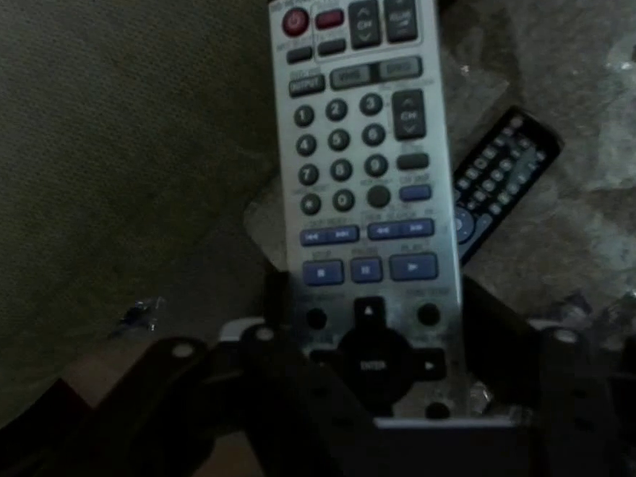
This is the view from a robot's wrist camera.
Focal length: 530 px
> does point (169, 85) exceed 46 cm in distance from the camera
nope
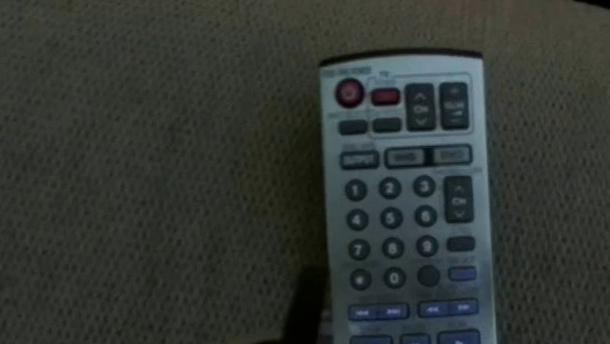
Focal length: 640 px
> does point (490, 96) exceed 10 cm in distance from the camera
yep
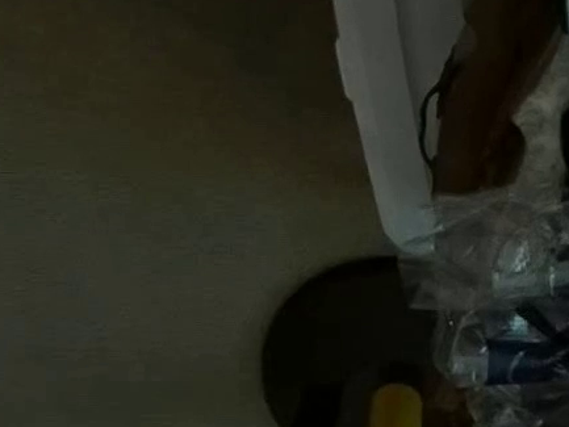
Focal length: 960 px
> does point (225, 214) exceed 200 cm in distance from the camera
nope
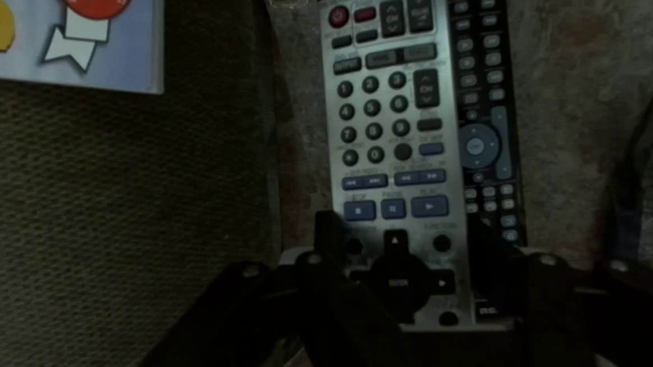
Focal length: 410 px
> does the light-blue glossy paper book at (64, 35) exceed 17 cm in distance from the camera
nope
